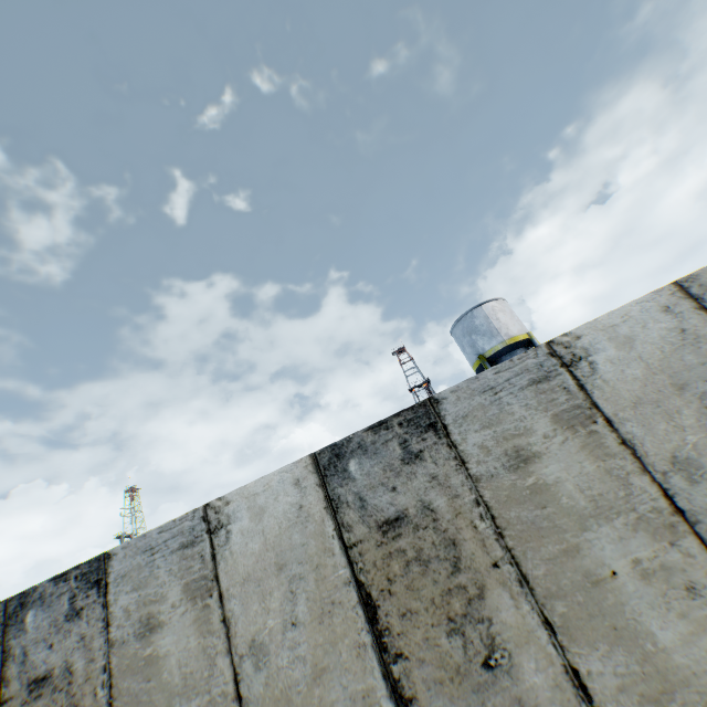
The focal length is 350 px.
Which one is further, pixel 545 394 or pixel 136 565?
pixel 136 565

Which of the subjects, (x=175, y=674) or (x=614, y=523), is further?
(x=175, y=674)

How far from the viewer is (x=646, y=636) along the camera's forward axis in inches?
93.5

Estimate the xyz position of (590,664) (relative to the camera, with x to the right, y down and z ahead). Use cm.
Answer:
(161, 211, 240)

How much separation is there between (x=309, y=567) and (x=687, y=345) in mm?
3729

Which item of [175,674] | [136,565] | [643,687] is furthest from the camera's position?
[136,565]

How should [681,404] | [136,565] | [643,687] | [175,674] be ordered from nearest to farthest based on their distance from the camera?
[643,687] < [681,404] < [175,674] < [136,565]

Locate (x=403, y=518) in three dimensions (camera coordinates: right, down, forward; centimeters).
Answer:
(43, 142, 304)

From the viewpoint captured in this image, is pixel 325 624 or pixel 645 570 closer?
pixel 645 570

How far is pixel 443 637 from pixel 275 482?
1.87m

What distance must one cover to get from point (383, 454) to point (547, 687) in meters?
1.91

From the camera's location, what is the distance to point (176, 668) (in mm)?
3070

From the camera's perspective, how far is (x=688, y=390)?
9.32 ft

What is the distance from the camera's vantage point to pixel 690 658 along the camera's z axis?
89.9 inches

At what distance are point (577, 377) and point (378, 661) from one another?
2.81m

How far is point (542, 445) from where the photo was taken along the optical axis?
2.97 metres

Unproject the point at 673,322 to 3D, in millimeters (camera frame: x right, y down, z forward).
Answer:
(2769, -273, 3061)

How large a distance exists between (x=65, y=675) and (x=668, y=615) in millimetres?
5052

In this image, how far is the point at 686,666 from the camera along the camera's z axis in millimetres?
2275

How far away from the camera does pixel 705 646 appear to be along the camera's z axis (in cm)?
229

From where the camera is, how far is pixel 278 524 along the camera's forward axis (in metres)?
3.30

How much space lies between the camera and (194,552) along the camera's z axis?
3.41 metres

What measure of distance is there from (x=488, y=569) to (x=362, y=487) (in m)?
1.17
